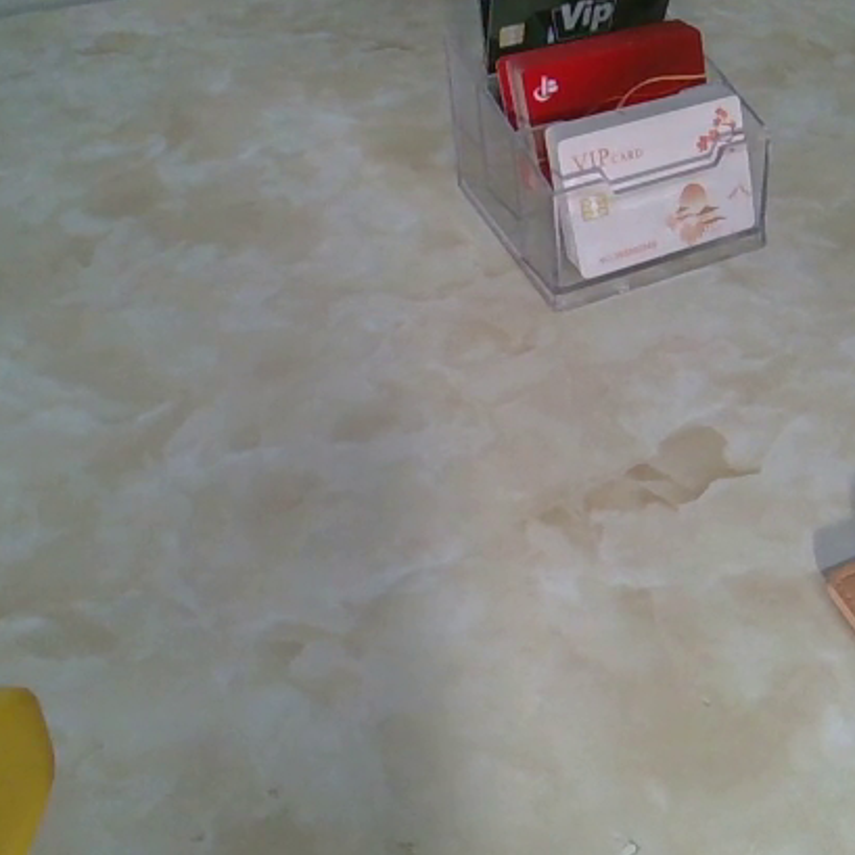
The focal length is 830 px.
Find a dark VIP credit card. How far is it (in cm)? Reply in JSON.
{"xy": [529, 9], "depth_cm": 33.2}
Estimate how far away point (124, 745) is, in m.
0.23
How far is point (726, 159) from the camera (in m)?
0.34
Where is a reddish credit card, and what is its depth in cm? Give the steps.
Position in the image: (626, 67)
Opposite edges: (595, 38), (611, 110)
Apparent span = sqrt((611 - 595)**2 + (110 - 38)**2) = 74 px
Actual span ~ 2.9 cm
Depth = focal length * actual span / apparent span = 830 * 2.9 / 74 = 32.5 cm
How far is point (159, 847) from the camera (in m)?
0.21
